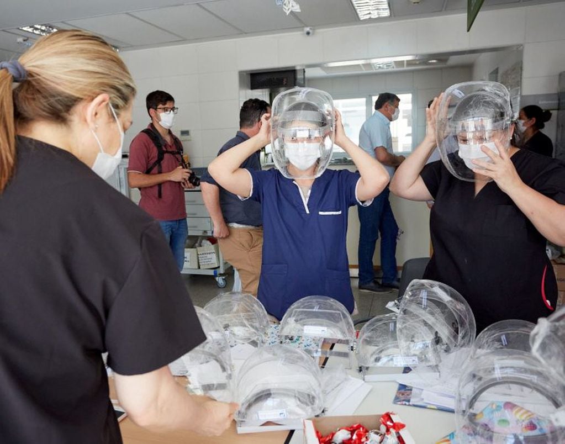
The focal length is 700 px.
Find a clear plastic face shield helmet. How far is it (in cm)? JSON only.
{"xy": [471, 125], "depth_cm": 200.5}
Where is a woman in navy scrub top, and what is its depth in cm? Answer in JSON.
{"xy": [302, 213], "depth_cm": 235.0}
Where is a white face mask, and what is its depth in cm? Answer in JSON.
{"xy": [105, 158], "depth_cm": 137.6}
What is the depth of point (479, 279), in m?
2.045
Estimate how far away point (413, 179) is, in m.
2.314
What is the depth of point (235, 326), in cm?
199.8
